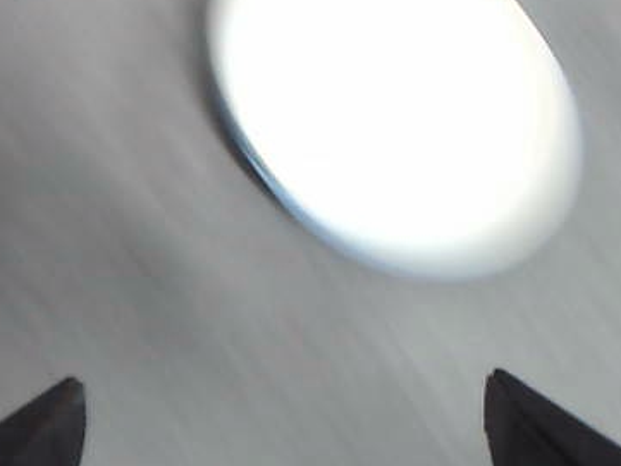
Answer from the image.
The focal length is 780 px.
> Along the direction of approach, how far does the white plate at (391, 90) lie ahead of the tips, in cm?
33 cm more.
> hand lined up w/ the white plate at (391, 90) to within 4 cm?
Nope
